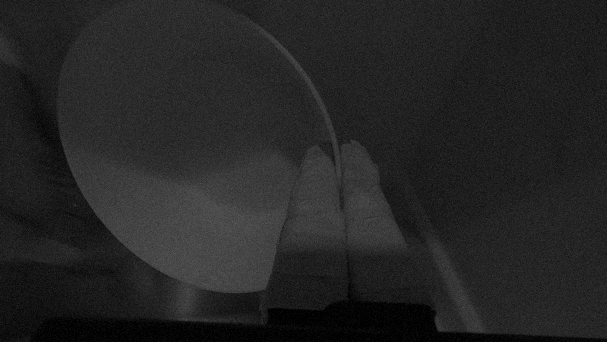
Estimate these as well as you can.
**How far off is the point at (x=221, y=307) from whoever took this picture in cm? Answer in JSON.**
{"answer_cm": 51.1}

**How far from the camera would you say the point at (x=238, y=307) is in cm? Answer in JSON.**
{"answer_cm": 51.2}

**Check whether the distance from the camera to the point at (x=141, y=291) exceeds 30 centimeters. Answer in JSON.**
{"answer": true}

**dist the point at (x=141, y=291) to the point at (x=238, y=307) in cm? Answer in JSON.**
{"answer_cm": 15.4}

